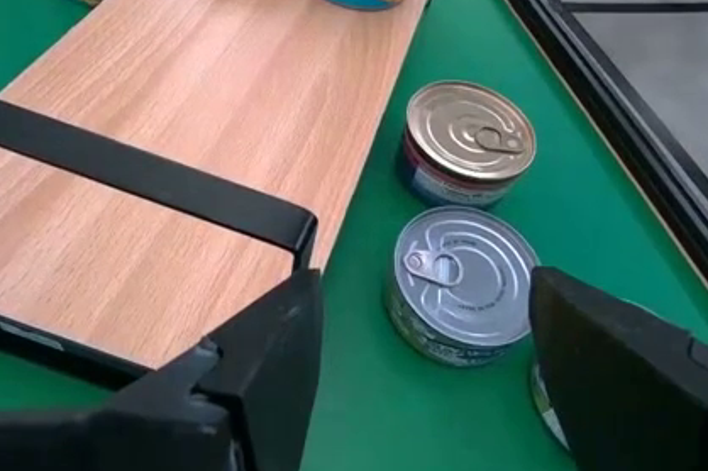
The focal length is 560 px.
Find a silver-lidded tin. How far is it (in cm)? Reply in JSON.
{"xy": [464, 258], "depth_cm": 30.9}
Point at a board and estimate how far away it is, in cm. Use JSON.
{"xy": [224, 72], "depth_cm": 33.6}
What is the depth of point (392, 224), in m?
0.349
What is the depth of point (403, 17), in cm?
40.8
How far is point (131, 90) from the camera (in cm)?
31.1
